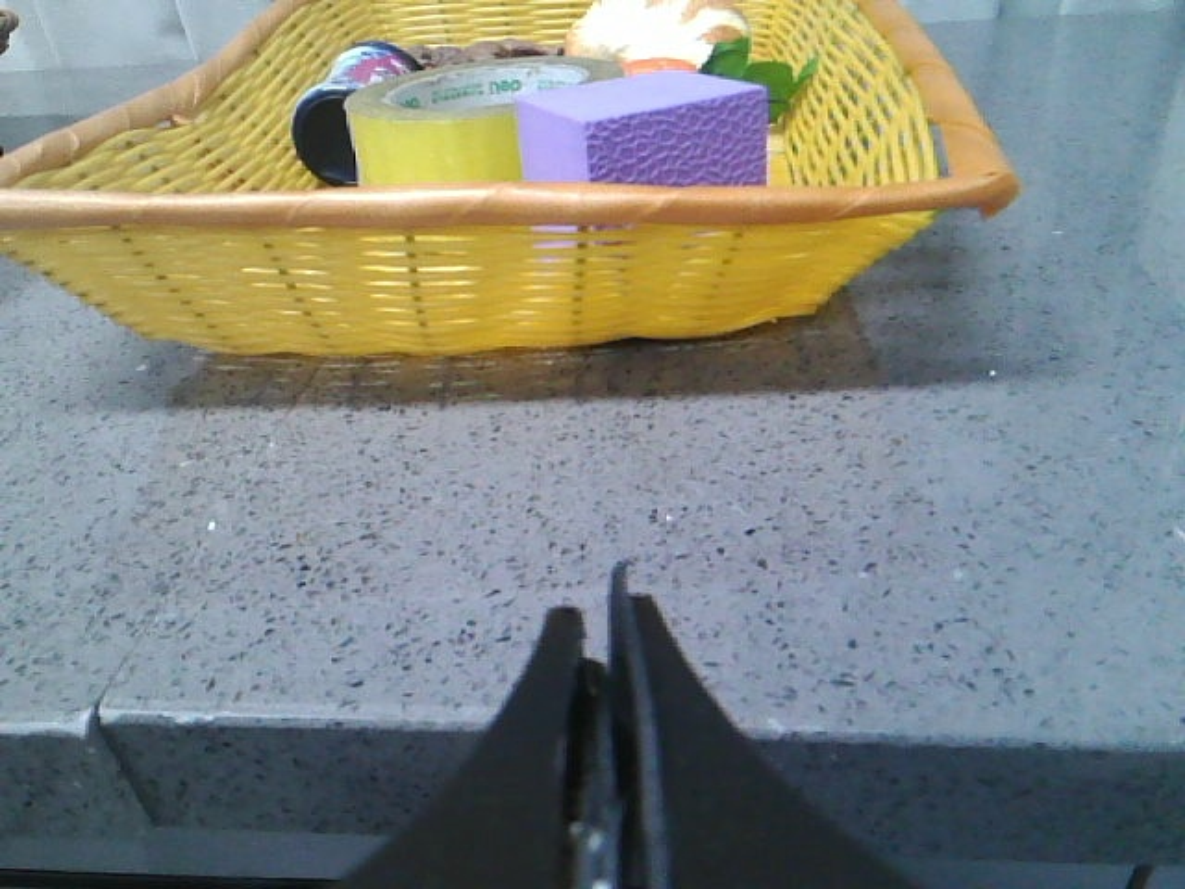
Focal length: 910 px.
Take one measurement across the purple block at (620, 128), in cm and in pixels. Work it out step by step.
Physical size: about 8.0 cm
Edge pixels: (519, 128), (767, 128)
Size in the image = 767 - 519 = 248 px
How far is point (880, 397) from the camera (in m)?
0.262
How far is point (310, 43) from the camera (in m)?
0.476
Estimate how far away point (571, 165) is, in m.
0.270
